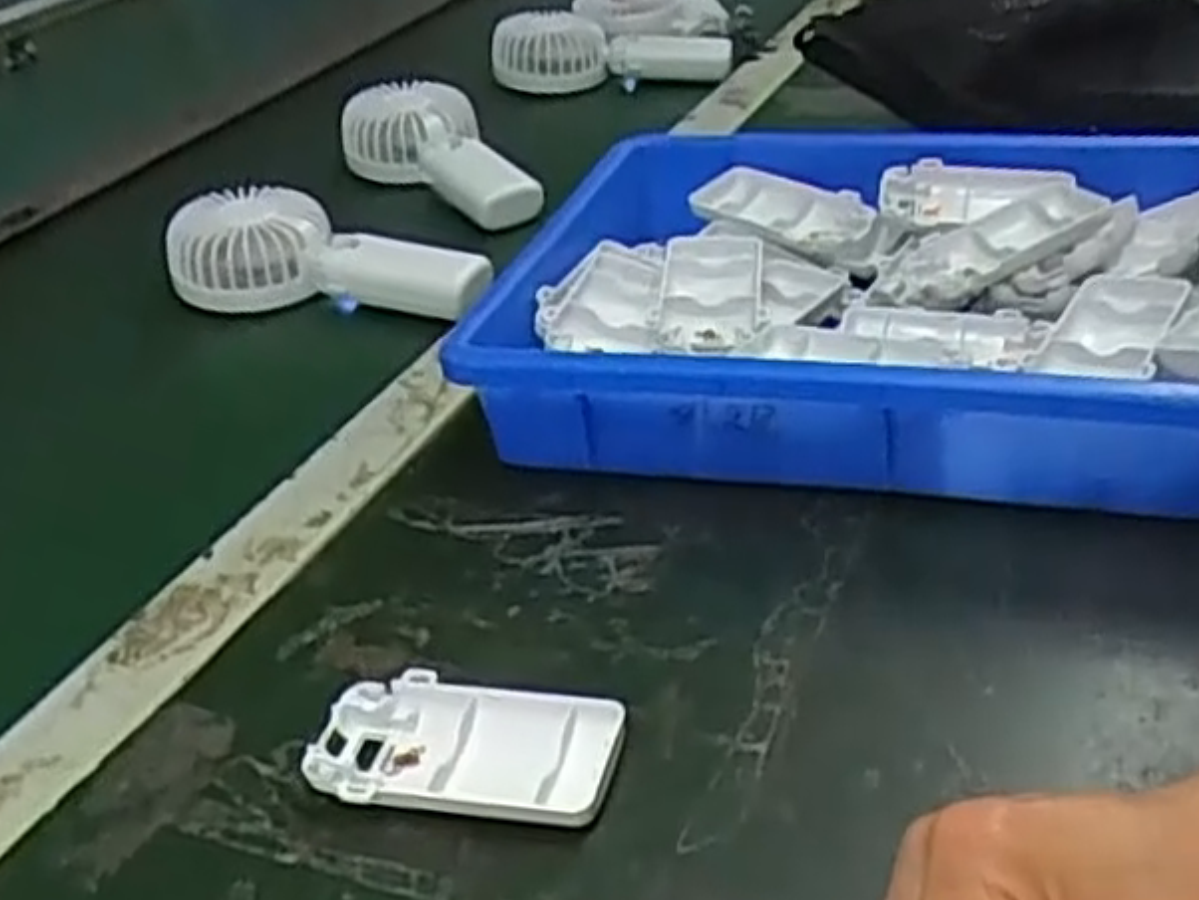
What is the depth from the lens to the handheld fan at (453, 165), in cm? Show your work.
Opposite edges: (342, 107), (543, 191)
Actual size across the line of sight ≈ 14.2 cm
Apparent size = √((543 - 342)² + (191 - 107)²) = 218 px
Focal length ≈ 1320 px
Depth = focal length × actual size / apparent size = 1320 × 14.2 / 218 = 86.0 cm
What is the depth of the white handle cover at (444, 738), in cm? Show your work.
Opposite edges: (322, 730), (617, 762)
Actual size across the line of sight ≈ 9.2 cm
Apparent size = √((617 - 322)² + (762 - 730)²) = 297 px
Depth = focal length × actual size / apparent size = 1320 × 9.2 / 297 = 40.9 cm
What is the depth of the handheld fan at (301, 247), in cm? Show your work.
Opposite edges: (165, 249), (490, 260)
Actual size across the line of sight ≈ 17.8 cm
Apparent size = √((490 - 165)² + (260 - 249)²) = 325 px
Depth = focal length × actual size / apparent size = 1320 × 17.8 / 325 = 72.3 cm
